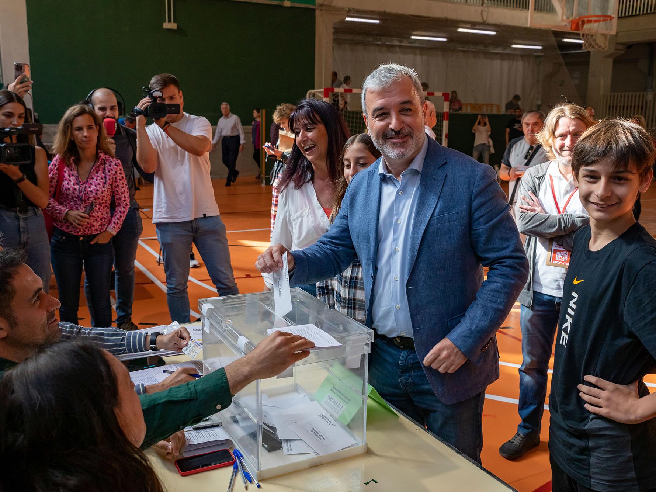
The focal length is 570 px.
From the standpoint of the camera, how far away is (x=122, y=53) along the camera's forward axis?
14609 mm

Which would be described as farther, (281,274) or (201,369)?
(201,369)

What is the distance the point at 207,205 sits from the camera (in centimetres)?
429

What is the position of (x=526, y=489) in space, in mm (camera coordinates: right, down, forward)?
(1013, 1242, 2906)

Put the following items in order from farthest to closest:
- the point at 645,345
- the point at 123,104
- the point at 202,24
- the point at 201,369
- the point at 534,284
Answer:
1. the point at 202,24
2. the point at 123,104
3. the point at 534,284
4. the point at 201,369
5. the point at 645,345

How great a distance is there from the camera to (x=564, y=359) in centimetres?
181

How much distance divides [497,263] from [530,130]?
4095 mm

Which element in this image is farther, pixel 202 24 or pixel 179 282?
pixel 202 24

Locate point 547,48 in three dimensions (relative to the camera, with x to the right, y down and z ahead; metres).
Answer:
(8.23, -7.39, 21.32)

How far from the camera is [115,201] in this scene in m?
4.47

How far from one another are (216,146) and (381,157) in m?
14.6

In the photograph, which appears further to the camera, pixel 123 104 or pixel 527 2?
pixel 527 2

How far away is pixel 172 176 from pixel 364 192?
8.05 feet

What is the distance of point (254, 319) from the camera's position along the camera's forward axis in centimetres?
189

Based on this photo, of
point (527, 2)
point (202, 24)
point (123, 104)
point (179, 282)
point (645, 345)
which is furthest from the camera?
point (527, 2)

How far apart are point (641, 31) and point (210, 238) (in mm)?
19865

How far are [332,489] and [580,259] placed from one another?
1077mm

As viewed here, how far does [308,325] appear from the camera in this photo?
1.75 metres

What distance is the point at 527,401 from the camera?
322 centimetres

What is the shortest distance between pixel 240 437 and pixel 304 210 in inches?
56.3

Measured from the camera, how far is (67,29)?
13.9 m

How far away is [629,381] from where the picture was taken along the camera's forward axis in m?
1.66

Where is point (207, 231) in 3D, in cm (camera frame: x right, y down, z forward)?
(-90, -11, 428)
